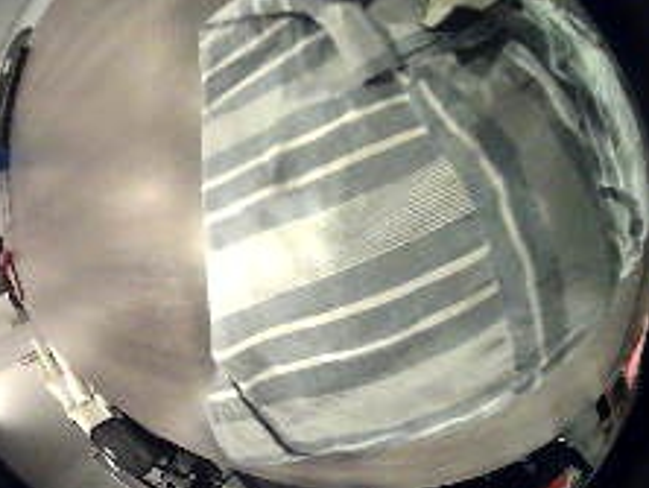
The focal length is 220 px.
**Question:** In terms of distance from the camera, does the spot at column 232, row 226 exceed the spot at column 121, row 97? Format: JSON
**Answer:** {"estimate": false}

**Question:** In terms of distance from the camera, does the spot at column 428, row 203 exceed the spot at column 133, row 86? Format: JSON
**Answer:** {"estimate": false}

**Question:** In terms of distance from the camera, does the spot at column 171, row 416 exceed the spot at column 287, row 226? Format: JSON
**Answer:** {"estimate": true}

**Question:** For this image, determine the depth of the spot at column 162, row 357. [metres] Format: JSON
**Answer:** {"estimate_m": 0.150}

